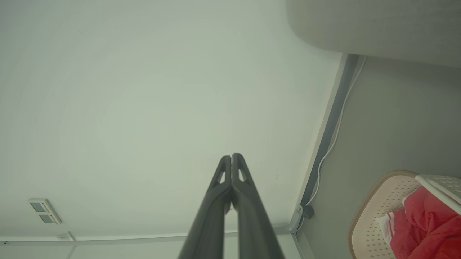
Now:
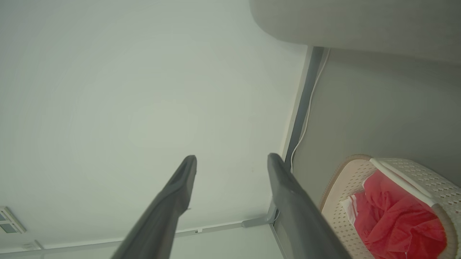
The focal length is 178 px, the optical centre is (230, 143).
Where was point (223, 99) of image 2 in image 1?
[251, 105]
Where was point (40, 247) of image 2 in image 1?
[72, 238]
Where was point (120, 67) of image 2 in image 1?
[156, 74]
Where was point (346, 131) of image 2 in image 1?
[383, 142]
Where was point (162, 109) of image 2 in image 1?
[192, 115]
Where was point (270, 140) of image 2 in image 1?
[297, 148]
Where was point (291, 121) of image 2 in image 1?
[320, 129]
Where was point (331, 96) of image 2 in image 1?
[367, 105]
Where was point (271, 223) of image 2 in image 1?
[294, 233]
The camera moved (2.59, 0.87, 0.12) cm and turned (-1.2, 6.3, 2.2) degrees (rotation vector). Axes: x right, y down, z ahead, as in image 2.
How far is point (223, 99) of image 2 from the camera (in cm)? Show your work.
Match in image 1: (251, 105)
Lens distortion: small
Without the rotation = (251, 105) rotated by (1.2, -6.3, -2.2) degrees = (230, 101)
Disparity in x = 230 - 223 = 7 px, too small to triangulate
Depth by eye ~ 66.7 cm
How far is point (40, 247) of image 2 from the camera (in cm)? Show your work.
Match in image 1: (72, 238)
Lens distortion: too large to triangulate
Depth by eye ~ 77.6 cm
